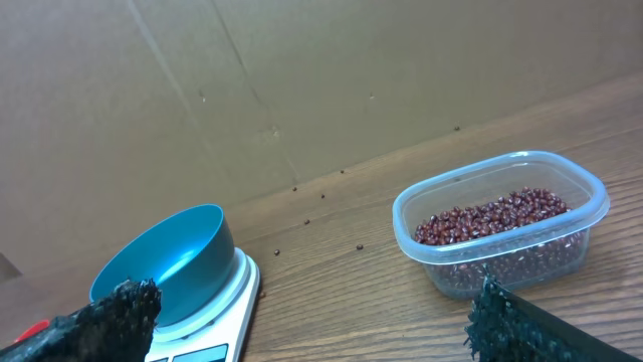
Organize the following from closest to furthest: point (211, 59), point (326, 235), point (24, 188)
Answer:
point (326, 235) < point (211, 59) < point (24, 188)

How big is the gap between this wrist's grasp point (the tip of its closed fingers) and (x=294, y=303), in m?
0.293

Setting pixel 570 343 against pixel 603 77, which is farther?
pixel 603 77

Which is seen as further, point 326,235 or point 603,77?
point 603,77

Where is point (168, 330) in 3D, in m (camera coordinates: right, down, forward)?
(-0.162, 0.162, 0.348)

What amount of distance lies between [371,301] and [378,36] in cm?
41.2

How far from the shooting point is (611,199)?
0.317 metres

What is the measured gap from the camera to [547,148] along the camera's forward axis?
430mm

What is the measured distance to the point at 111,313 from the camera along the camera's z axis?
0.244 ft

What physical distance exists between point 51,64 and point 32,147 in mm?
197

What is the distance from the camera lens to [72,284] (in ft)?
2.195

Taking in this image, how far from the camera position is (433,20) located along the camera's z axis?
51.4cm

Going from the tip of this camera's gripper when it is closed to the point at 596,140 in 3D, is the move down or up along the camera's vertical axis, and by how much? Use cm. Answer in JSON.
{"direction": "up", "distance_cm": 8.4}

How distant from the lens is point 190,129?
2.068 feet

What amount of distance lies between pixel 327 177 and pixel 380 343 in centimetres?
37.7

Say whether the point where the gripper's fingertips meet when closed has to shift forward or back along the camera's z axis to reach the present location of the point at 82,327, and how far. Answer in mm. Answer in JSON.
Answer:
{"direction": "back", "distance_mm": 29}

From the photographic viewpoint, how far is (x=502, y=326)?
8.3 cm

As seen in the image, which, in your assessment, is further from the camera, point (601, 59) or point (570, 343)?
point (601, 59)

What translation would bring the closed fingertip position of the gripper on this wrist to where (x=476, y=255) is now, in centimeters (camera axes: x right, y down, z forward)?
(11.7, 2.2, 14.5)

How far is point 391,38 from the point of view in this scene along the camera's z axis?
1.739 ft

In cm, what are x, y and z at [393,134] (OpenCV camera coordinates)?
(13.7, -8.3, 60.1)

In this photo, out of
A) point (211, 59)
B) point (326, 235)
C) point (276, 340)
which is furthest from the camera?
point (211, 59)

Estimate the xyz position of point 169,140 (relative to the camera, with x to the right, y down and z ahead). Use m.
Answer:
(-0.297, -0.078, 0.645)

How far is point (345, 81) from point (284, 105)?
116 millimetres

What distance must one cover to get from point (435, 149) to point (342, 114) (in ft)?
0.572

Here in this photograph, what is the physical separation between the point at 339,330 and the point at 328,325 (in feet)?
0.048

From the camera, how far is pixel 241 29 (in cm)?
54.5
